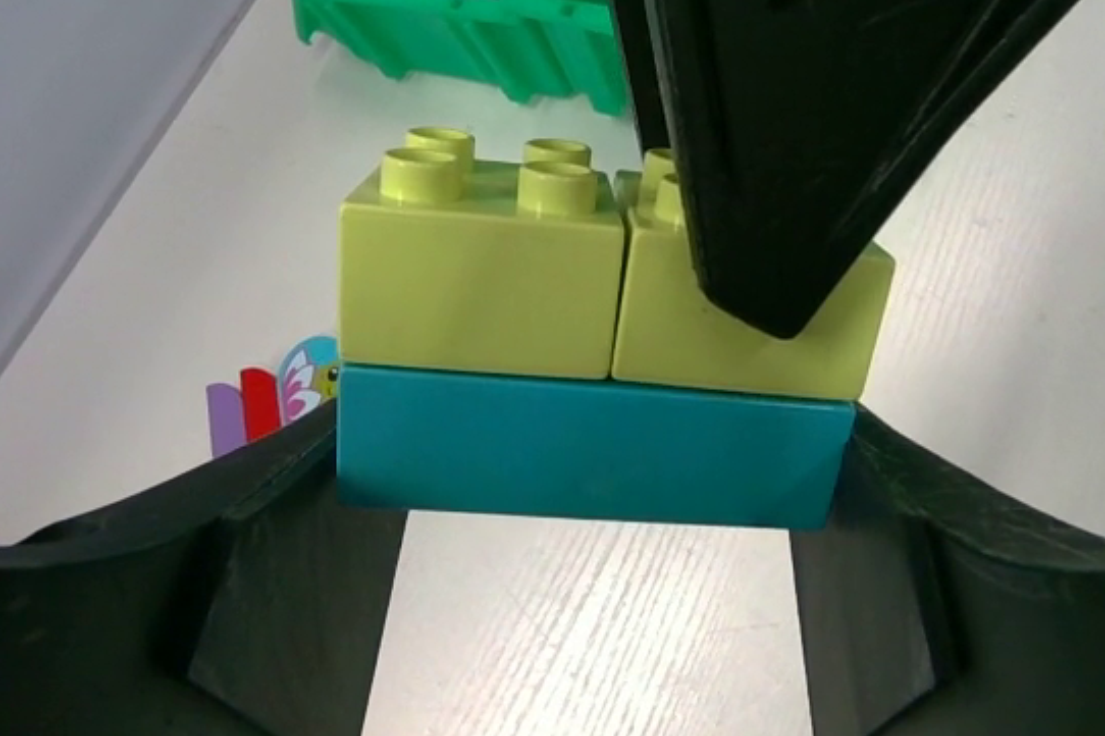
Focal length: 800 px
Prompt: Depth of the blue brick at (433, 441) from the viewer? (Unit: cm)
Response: 9.6 centimetres

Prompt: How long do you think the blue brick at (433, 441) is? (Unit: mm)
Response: 63 millimetres

